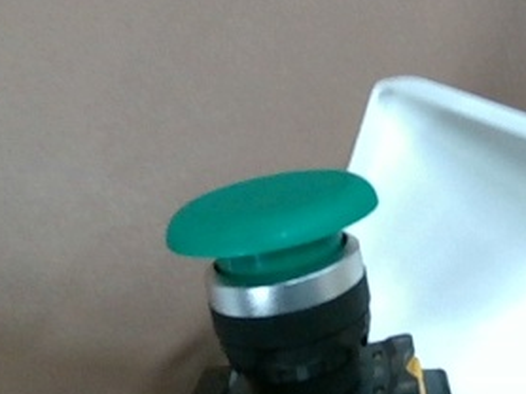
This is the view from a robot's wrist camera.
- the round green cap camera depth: 5 inches
